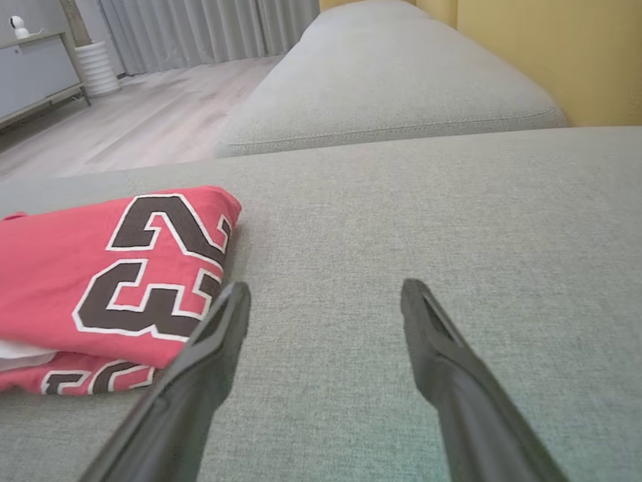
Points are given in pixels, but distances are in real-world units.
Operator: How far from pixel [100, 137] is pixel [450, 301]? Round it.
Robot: About 226 cm
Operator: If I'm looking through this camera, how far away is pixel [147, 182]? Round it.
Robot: About 38 cm
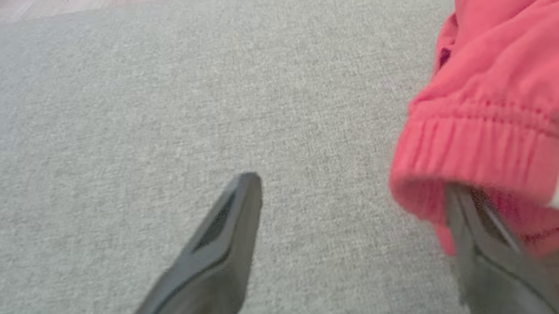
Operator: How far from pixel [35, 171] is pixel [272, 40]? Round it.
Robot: About 13 cm
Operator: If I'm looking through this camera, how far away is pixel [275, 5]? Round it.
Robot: About 30 cm
